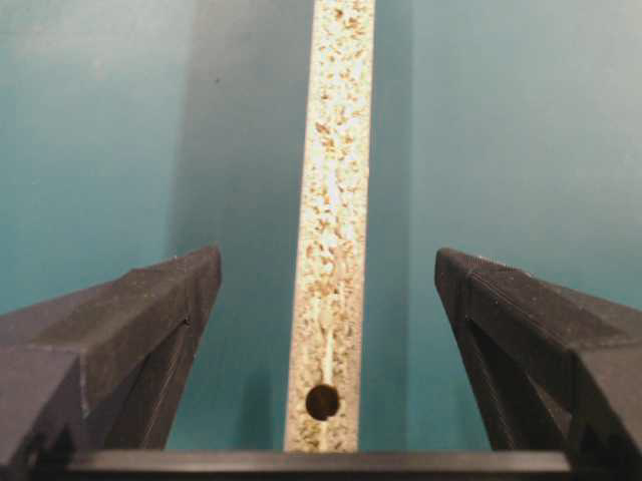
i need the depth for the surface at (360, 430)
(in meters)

About 0.187 m

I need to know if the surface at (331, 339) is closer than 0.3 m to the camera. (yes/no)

Yes

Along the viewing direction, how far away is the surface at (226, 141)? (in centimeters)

About 20.5 cm

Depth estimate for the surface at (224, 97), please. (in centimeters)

About 20.9 cm

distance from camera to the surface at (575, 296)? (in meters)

About 0.114 m

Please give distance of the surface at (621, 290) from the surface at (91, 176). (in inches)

About 6.7 in

